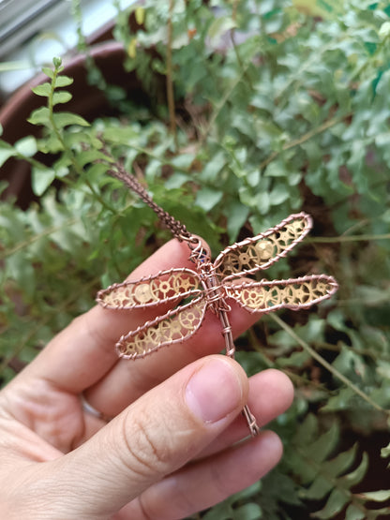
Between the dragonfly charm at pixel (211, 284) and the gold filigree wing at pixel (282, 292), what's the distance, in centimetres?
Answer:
Around 2.1 cm.
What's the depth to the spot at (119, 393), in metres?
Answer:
Close to 0.263 m.
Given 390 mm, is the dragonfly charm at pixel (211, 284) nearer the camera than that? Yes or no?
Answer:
yes
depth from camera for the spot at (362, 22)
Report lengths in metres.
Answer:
Maybe 0.235 m.
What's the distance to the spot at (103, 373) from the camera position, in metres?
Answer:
0.265 m.
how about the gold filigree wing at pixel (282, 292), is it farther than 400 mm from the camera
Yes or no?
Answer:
no
